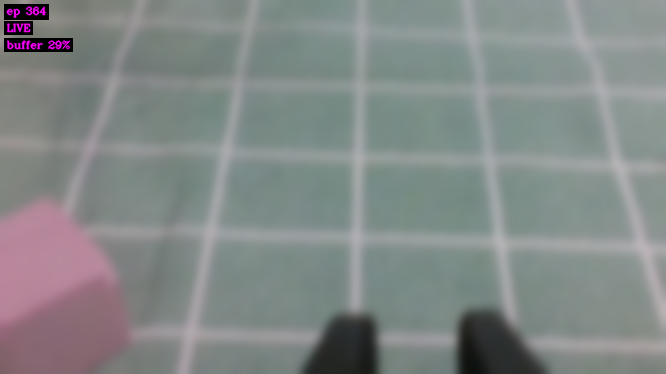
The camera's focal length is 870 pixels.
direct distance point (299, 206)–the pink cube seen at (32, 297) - 4 inches.
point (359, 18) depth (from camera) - 15 inches.
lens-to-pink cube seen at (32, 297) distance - 9 inches.
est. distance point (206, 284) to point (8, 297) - 3 inches.
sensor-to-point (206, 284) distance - 11 inches.
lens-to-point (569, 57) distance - 15 inches.
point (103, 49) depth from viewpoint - 15 inches.
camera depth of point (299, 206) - 12 inches.
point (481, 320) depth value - 4 inches.
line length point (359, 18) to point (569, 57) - 4 inches.
